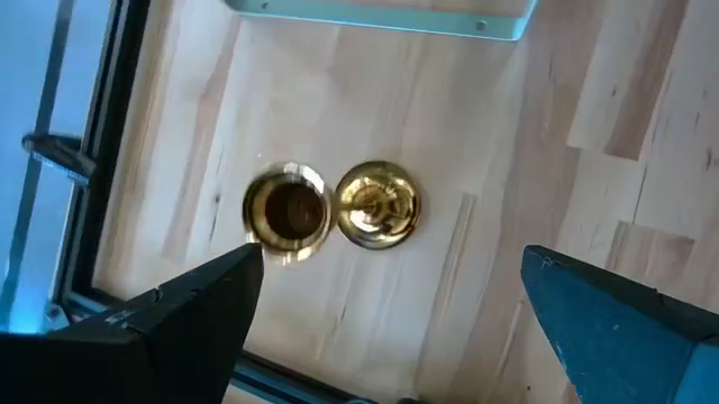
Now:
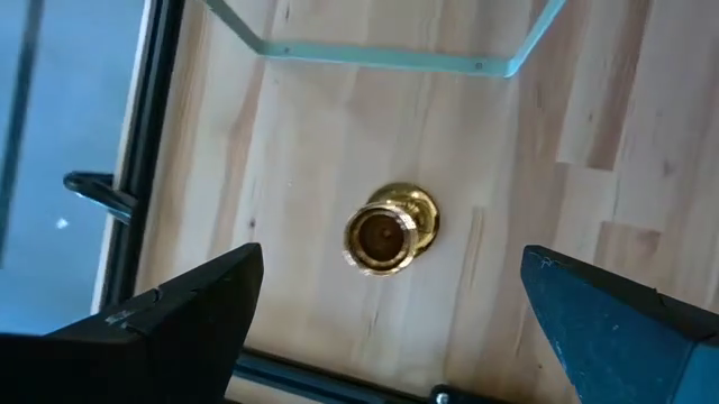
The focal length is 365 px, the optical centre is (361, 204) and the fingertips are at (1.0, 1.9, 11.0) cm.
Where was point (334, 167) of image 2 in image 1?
[307, 140]
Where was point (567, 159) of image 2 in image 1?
[581, 144]
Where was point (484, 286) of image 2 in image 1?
[469, 287]
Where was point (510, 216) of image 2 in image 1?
[506, 206]
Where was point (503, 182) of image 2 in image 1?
[501, 166]
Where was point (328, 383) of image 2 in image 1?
[284, 382]
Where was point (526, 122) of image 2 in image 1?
[533, 96]
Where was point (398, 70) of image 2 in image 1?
[386, 30]
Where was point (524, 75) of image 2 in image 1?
[533, 38]
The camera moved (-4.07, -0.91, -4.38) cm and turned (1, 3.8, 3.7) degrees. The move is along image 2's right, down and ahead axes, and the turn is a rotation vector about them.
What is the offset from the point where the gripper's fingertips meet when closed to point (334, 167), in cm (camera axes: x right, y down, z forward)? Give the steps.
Same point in image 1: (307, 140)
Lens distortion: small
Corrected for the turn = (307, 140) rotated by (-1, -3.8, -3.7) degrees = (278, 150)
Shift in x = 278 - 334 = -56 px
Pixels from centre = 278 - 361 = -83 px
Depth = (focal length * move right - pixels from centre * move ahead) / shift = (365 * (-4.07) - (-83) * (-4.38)) / (-56) = (-1485.55 - 363.54) / (-56) = -1849.09 / (-56) = 33.0 cm
Right of the camera = (x - centre x) * depth / focal length = (334 - 361) * 33.0 / 365 = -2.4 cm
Down from the camera = (y - centre y) * depth / focal length = (167 - 204) * 33.0 / 365 = -3.3 cm
From the fingertips = (right, down, depth) - fingertips = (-2.4, -3.3, 33.0) - (1.0, 1.9, 11.0) = (-3.4, -5.2, 22.0) cm
Between the fingers? no
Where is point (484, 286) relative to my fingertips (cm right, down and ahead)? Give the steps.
Same point in image 1: (469, 287)
Lens distortion: small
Corrected for the turn = (469, 287) rotated by (-1, -3.8, -3.7) degrees = (449, 286)
Shift in x = 449 - 484 = -35 px
Pixels from centre = 449 - 361 = 88 px
Depth = (focal length * move right - pixels from centre * move ahead) / shift = (365 * (-4.07) - 88 * (-4.38)) / (-35) = (-1485.55 - (-385.44)) / (-35) = -1100.11 / (-35) = 31.4 cm
Right of the camera = (x - centre x) * depth / focal length = (484 - 361) * 31.4 / 365 = 10.6 cm
Down from the camera = (y - centre y) * depth / focal length = (286 - 204) * 31.4 / 365 = 7.1 cm
From the fingertips = (right, down, depth) - fingertips = (10.6, 7.1, 31.4) - (1.0, 1.9, 11.0) = (9.6, 5.2, 20.4) cm
Between the fingers? no
